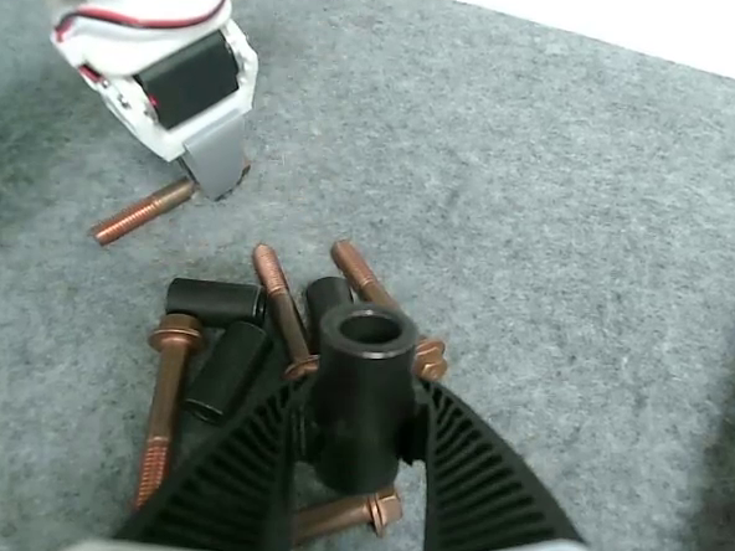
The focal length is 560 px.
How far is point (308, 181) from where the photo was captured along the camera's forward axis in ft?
0.890

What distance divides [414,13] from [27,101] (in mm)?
236

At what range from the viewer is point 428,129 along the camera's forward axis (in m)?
0.300

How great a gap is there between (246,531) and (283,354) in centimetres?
13.1

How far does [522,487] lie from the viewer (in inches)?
3.52

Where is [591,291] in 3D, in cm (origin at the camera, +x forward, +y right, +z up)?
(23.5, 9.5, -0.7)

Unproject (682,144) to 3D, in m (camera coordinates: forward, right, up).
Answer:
(0.300, 0.171, 0.071)

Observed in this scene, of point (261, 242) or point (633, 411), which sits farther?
point (261, 242)

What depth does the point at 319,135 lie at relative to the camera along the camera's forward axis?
0.961 feet

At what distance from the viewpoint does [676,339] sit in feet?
0.725

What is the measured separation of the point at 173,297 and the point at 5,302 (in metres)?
0.068

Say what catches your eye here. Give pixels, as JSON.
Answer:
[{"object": "black sleeve", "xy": [368, 344]}]

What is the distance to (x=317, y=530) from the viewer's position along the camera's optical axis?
166mm

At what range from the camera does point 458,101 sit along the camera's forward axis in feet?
1.041

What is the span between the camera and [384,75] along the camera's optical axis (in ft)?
1.082

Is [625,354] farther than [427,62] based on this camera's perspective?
No
